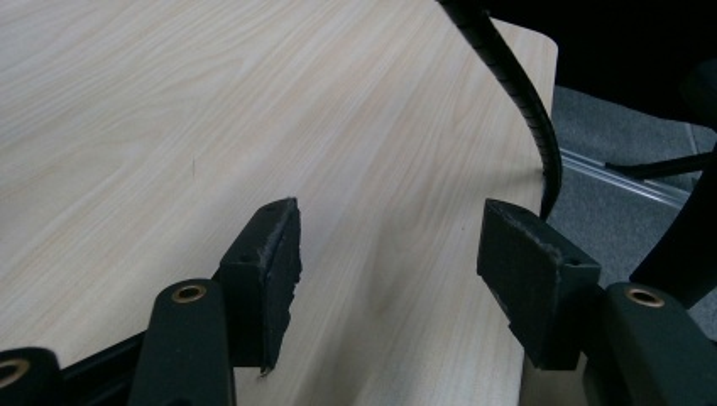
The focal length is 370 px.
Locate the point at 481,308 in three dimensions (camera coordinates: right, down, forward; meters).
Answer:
(0.059, 0.051, 0.178)

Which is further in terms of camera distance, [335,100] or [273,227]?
[335,100]

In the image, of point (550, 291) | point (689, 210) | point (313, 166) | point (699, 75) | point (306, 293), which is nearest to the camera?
point (550, 291)

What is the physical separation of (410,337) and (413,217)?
6.8 centimetres

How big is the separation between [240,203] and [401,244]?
0.089m

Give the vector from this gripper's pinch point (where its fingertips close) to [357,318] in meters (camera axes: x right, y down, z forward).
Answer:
(-0.010, 0.046, 0.055)

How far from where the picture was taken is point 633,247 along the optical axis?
3.356 feet

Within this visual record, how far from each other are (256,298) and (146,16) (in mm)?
326

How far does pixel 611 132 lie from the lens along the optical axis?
4.378ft

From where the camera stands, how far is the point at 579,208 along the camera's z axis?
1.084 meters

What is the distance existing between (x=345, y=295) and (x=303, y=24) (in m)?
0.255

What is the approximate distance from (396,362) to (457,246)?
7.2cm

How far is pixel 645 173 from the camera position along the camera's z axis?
1.156 metres

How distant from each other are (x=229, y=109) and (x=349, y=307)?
6.16 inches

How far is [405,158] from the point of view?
0.236 meters

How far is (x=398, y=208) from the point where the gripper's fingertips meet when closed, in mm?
97

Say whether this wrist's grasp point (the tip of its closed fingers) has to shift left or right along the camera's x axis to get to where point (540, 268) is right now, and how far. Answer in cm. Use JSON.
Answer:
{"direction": "right", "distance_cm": 2.9}

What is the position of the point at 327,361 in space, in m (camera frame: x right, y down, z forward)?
(-0.013, 0.067, 0.155)

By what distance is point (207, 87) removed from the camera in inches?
10.05

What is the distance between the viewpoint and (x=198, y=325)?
60 millimetres

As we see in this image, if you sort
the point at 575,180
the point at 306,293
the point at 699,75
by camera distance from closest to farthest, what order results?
the point at 306,293, the point at 699,75, the point at 575,180

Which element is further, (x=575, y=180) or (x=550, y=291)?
(x=575, y=180)

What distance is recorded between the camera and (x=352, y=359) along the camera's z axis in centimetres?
15.7

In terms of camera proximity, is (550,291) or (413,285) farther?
(413,285)

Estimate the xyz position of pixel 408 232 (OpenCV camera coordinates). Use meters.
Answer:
(0.027, 0.016, 0.201)

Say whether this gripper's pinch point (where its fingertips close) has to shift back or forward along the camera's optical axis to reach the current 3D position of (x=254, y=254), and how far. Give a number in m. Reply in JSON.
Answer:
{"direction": "back", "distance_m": 0.039}

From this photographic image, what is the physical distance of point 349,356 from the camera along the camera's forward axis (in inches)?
6.21
